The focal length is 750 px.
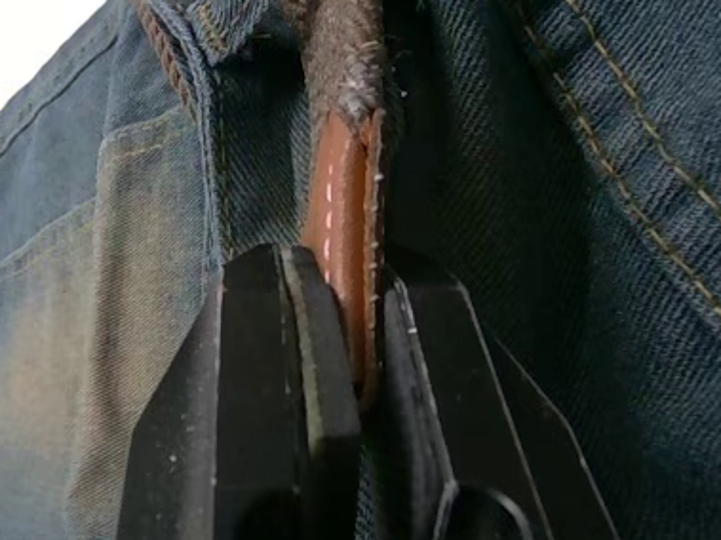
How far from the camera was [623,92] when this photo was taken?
0.325 ft

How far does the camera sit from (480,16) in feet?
0.340

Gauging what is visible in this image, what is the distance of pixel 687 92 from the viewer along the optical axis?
9.4 centimetres

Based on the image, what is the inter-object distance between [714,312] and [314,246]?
4.5 cm

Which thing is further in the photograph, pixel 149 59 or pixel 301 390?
pixel 149 59

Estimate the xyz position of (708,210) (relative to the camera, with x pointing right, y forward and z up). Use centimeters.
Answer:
(3.9, 8.9, 0.7)

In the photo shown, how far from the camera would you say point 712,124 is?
0.091 m

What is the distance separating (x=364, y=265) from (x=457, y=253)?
0.080 feet

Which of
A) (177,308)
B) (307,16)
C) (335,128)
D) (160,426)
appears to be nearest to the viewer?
(160,426)

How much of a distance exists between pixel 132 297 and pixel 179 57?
0.099m

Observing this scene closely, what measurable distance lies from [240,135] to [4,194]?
0.793ft

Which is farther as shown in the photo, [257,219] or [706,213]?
[257,219]

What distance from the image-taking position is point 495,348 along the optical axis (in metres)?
0.069

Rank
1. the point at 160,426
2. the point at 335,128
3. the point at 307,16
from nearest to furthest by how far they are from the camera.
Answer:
1. the point at 160,426
2. the point at 335,128
3. the point at 307,16

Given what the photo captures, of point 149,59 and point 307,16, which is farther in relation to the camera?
point 149,59

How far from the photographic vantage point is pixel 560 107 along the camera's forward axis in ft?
0.341

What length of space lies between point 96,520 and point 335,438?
17.4cm

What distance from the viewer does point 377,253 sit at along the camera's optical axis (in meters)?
0.078

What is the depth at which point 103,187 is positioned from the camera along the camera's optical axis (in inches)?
9.17

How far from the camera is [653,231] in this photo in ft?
0.307

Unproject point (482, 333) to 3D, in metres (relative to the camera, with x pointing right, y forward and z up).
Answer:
(0.011, 0.070, -0.006)

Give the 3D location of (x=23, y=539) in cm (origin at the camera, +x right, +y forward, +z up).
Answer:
(-11.5, 24.6, -9.3)
